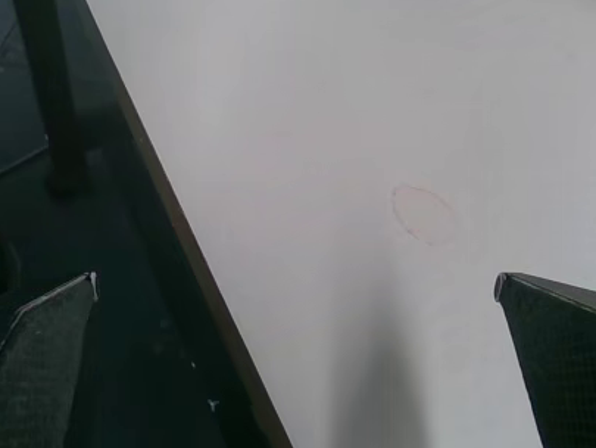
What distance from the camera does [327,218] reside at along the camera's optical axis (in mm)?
161

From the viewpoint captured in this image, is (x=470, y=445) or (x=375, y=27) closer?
(x=470, y=445)

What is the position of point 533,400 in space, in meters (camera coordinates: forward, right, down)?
(0.093, 0.037, 0.028)

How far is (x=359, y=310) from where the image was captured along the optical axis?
0.147 m

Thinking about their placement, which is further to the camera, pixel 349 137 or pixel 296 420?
pixel 349 137

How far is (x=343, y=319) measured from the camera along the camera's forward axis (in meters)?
0.145

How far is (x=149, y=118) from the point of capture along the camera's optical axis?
0.171 meters

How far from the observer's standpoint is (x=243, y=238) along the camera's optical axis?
0.153 m

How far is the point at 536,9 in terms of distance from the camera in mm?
225

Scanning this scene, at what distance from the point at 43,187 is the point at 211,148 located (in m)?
0.759

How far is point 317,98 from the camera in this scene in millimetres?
185

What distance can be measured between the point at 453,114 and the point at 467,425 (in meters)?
0.100

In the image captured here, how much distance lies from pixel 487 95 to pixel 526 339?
0.403 feet

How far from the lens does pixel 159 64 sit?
183mm

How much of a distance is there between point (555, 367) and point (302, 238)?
3.16 inches

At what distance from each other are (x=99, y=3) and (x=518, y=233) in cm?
15.4

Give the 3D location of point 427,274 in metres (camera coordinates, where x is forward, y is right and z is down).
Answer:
(0.157, 0.034, 0.014)

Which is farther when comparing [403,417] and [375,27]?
[375,27]

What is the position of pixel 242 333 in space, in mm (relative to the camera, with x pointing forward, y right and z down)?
(139, -14, 26)

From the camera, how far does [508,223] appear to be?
6.75 inches

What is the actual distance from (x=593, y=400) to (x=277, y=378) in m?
0.073
